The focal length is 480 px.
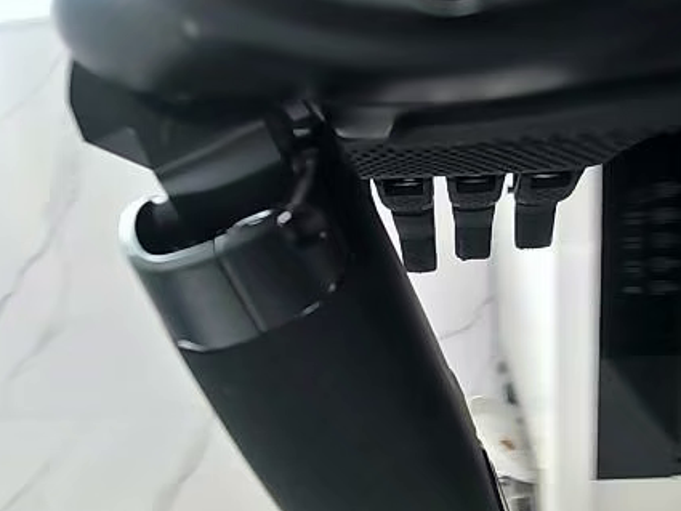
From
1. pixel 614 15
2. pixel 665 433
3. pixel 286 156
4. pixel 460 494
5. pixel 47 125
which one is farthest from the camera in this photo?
pixel 47 125

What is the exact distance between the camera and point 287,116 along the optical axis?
6.4 centimetres

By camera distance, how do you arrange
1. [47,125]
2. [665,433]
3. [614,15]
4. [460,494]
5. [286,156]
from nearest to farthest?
[614,15] → [286,156] → [460,494] → [665,433] → [47,125]

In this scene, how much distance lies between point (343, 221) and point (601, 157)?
0.045 m

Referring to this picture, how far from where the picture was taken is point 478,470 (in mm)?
99

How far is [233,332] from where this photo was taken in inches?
2.83

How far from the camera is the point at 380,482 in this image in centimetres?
8.5

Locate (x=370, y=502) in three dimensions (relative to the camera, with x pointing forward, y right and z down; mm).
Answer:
(86, 6, 46)

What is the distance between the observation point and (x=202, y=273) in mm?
68

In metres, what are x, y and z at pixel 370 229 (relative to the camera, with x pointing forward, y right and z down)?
(0.076, 0.005, -0.004)

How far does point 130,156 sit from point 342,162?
28 millimetres

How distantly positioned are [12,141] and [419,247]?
1.073 metres

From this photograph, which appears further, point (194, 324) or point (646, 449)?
point (646, 449)

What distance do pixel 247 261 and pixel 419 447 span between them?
0.155 feet

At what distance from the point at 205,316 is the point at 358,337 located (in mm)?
22

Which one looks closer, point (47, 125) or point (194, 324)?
point (194, 324)

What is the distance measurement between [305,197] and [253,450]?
0.149 ft

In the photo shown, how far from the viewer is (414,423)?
8.3 cm

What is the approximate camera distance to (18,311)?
1.083 metres

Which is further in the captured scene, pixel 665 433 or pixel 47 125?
pixel 47 125

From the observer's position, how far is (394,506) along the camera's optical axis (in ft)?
0.287

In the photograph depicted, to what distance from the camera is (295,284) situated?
0.069 meters

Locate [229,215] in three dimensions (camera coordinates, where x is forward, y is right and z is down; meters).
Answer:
(0.070, -0.015, -0.005)
